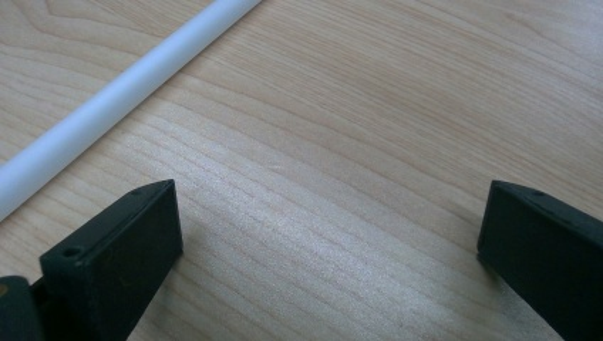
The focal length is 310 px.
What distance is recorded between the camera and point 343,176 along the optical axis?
10.8 cm

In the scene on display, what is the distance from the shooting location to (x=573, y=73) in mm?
127

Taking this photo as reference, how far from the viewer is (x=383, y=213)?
0.102 meters

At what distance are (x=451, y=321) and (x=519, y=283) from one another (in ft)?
0.080

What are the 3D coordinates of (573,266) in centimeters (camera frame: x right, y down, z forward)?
(5.3, 1.9, 5.9)

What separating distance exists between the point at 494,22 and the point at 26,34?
0.215 metres

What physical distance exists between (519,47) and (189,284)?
161mm

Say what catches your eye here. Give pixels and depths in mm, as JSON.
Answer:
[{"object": "rod", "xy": [120, 91], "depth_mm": 114}]

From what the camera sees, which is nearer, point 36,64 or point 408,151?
point 408,151

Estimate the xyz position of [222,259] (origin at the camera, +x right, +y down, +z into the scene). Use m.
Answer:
(-0.024, 0.028, 0.096)

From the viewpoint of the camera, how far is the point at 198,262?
0.314 ft

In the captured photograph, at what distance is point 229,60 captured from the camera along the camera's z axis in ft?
0.432

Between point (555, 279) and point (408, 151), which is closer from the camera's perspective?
point (555, 279)

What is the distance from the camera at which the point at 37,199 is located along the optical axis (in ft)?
0.344

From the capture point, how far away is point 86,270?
51mm

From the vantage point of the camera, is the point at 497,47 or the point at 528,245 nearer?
the point at 528,245

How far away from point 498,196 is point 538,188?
0.140ft

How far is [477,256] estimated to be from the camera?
96 millimetres
